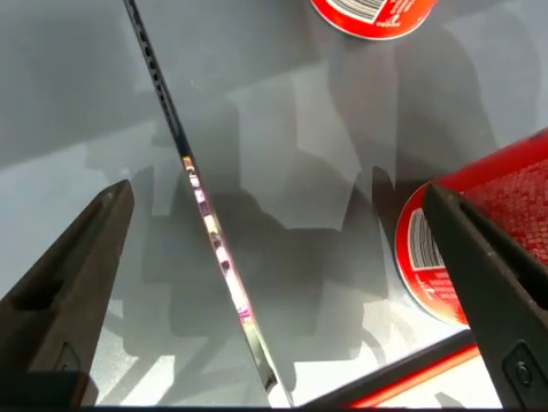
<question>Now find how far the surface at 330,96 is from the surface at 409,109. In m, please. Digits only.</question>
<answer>0.04</answer>
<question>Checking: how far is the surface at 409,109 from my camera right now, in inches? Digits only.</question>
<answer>7</answer>
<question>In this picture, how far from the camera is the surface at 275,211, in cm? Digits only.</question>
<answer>17</answer>
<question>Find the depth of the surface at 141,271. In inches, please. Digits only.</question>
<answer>6</answer>
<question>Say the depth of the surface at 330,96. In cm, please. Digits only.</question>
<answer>18</answer>
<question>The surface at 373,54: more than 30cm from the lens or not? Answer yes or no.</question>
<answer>no</answer>
